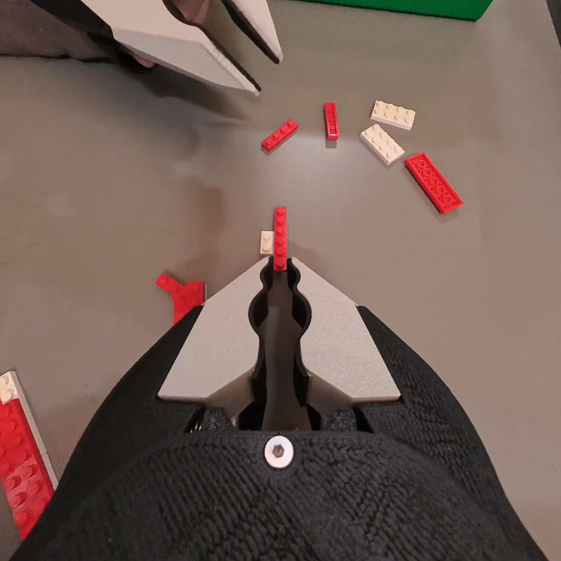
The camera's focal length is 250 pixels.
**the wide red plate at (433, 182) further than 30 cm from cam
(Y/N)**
N.

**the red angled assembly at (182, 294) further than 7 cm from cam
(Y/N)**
Y.

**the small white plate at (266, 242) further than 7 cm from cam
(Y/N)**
Y.

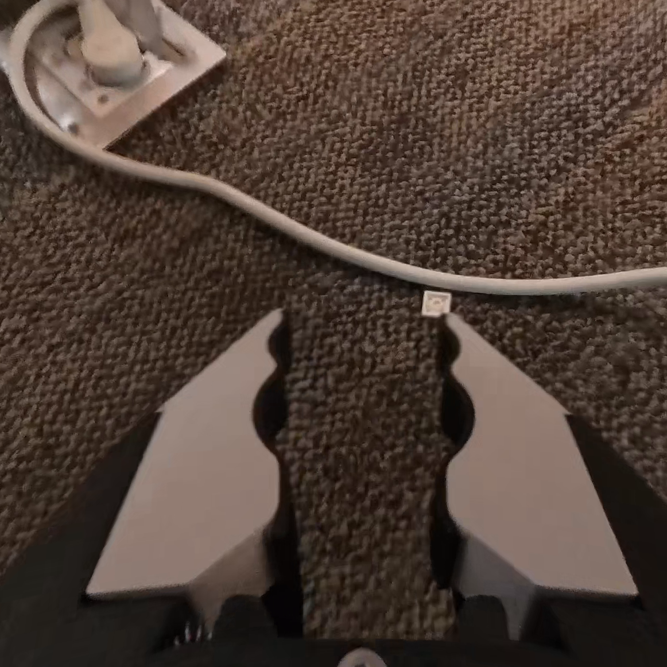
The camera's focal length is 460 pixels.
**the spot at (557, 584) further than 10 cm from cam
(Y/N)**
N.

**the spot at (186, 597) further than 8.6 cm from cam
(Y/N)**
N.

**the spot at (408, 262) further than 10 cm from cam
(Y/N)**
Y.

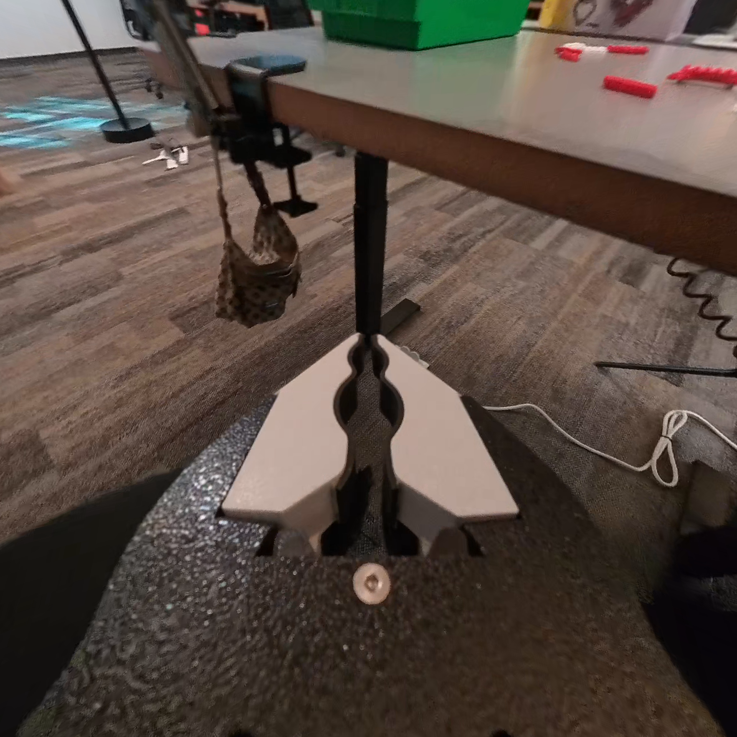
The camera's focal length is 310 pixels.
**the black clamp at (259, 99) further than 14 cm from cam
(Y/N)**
Y.

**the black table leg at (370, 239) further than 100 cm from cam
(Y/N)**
N.

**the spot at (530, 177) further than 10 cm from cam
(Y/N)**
Y.

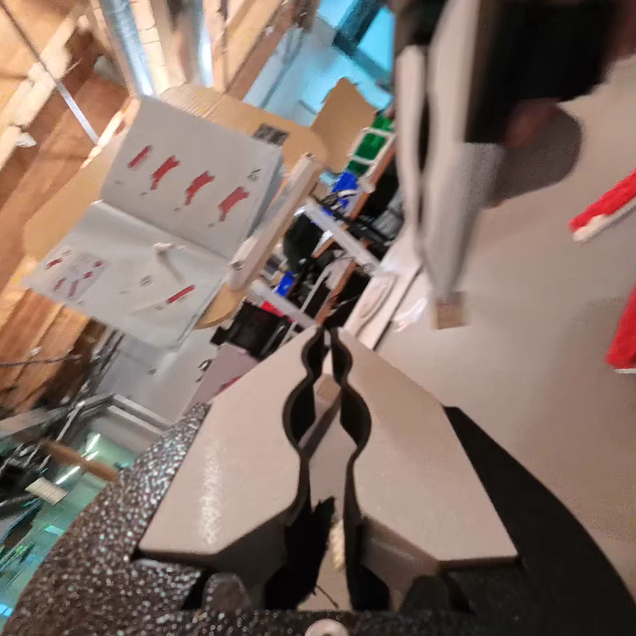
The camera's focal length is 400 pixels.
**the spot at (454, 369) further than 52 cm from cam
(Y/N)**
N.

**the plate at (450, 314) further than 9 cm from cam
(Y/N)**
Y.

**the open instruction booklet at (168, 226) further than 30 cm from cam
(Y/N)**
Y.

